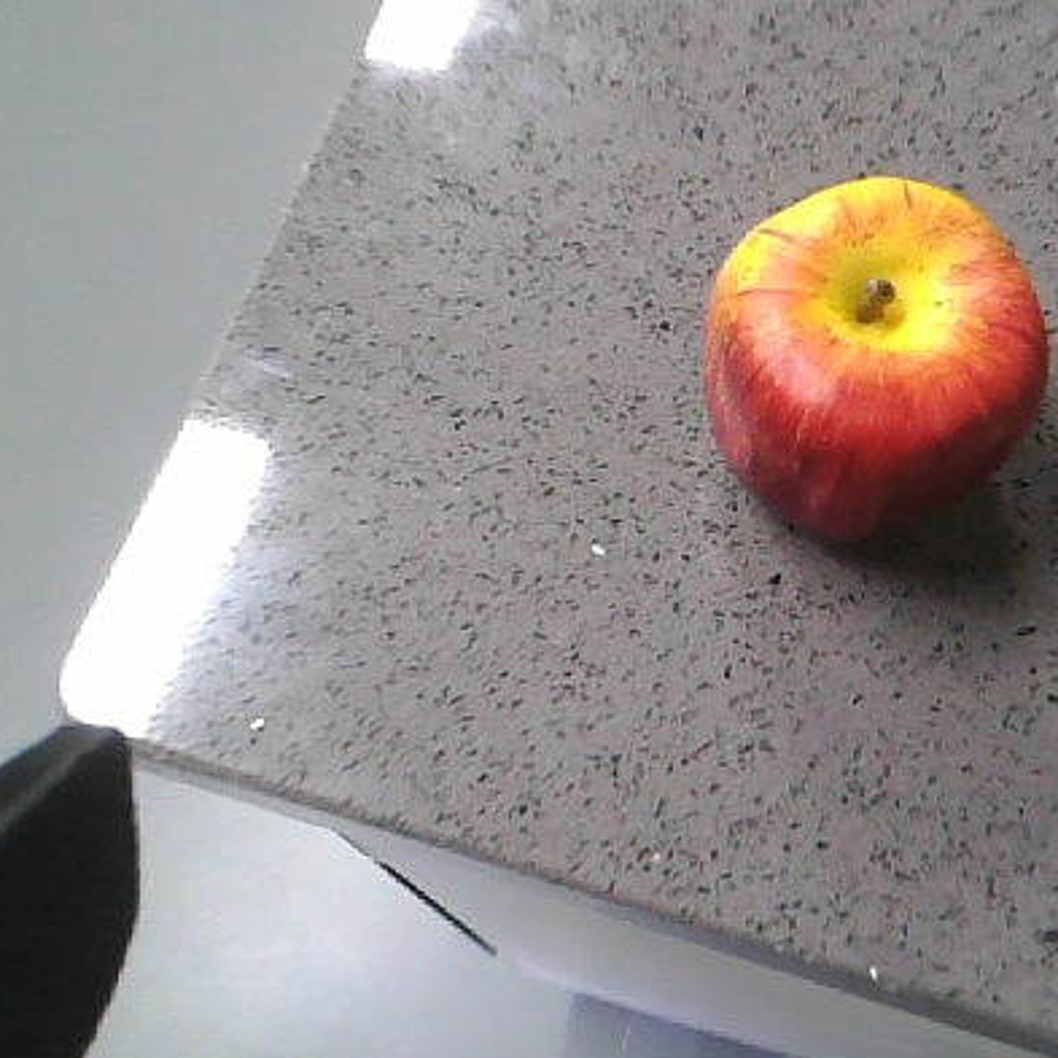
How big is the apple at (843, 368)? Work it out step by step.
True size ≈ 7.0 cm
Edge pixels: (719, 442), (1020, 265)
Apparent size = √((1020 - 719)² + (442 - 265)²) = 349 px
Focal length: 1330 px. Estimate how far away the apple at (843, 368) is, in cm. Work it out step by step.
Distance = focal length · true size / apparent size = 1330 · 7.0 / 349 = 26.7 cm
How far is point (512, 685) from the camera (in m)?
0.29
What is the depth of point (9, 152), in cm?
143.0
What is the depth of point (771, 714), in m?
0.29
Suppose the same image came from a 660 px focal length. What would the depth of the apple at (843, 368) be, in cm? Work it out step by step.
Distance = focal length · true size / apparent size = 660 · 7.0 / 349 = 13.2 cm
